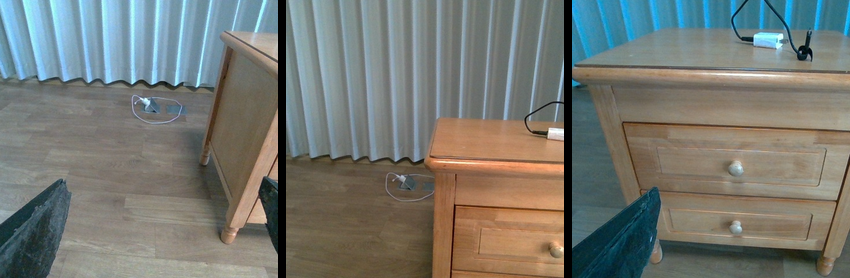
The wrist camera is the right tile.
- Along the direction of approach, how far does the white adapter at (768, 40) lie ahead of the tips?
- 0.40 m from the fingertips.
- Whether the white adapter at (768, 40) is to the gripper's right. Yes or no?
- Yes
